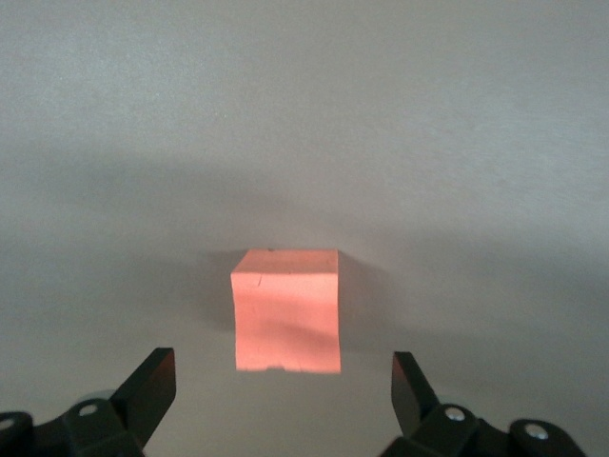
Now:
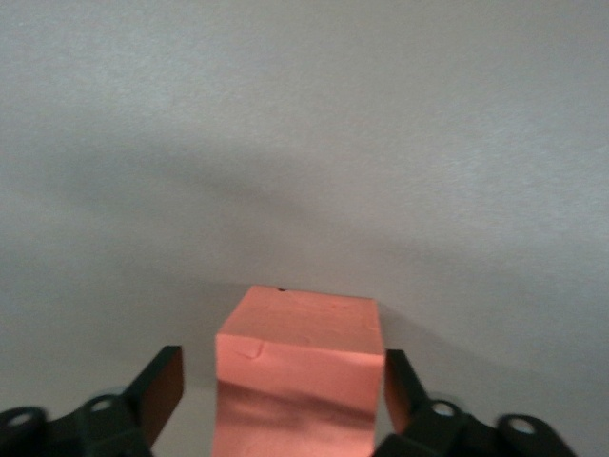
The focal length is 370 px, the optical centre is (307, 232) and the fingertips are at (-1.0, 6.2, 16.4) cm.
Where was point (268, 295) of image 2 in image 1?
[262, 253]
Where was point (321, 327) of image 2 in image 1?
[299, 266]
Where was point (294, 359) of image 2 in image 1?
[282, 282]
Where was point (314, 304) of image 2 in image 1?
[294, 255]
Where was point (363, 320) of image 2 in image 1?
[328, 260]
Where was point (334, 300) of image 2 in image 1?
[308, 252]
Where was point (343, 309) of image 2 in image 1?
[314, 257]
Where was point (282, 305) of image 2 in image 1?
[271, 257]
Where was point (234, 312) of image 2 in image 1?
[240, 263]
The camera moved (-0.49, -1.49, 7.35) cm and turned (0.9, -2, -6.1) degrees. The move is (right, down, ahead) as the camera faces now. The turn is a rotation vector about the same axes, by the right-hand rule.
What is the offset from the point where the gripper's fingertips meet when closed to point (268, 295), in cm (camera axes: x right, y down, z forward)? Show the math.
In image 1: (262, 253)
Lens distortion: small
With the camera's turn undone = (262, 253) rotated by (-0.9, 2, 6.1) degrees = (273, 255)
Shift in y = 255 - 295 = -40 px
Pixels from centre = 255 - 232 = 23 px
Depth = (focal length * move down - pixels from centre * move ahead) / shift = (370 * (-1.49) - 23 * 7.35) / (-40) = (-551.3 - 169.05) / (-40) = -720.35 / (-40) = 18.0 cm
Right of the camera = (x - centre x) * depth / focal length = (268 - 307) * 18.0 / 370 = -1.9 cm
Down from the camera = (y - centre y) * depth / focal length = (295 - 232) * 18.0 / 370 = 3.1 cm
From the fingertips = (right, down, depth) - fingertips = (-1.9, 3.1, 18.0) - (-1.0, 6.2, 16.4) = (-0.9, -3.1, 1.6) cm
Between the fingers? no
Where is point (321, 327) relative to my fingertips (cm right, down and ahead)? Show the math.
In image 1: (299, 266)
Lens distortion: small
With the camera's turn undone = (299, 266) rotated by (-0.9, 2, 6.1) degrees = (308, 271)
Shift in y = 271 - 327 = -56 px
Pixels from centre = 271 - 232 = 39 px
Depth = (focal length * move down - pixels from centre * move ahead) / shift = (370 * (-1.49) - 39 * 7.35) / (-56) = (-551.3 - 286.65) / (-56) = -837.95 / (-56) = 15.0 cm
Right of the camera = (x - centre x) * depth / focal length = (321 - 307) * 15.0 / 370 = 0.6 cm
Down from the camera = (y - centre y) * depth / focal length = (327 - 232) * 15.0 / 370 = 3.9 cm
From the fingertips = (right, down, depth) - fingertips = (0.6, 3.9, 15.0) - (-1.0, 6.2, 16.4) = (1.6, -2.3, -1.4) cm
Between the fingers? no
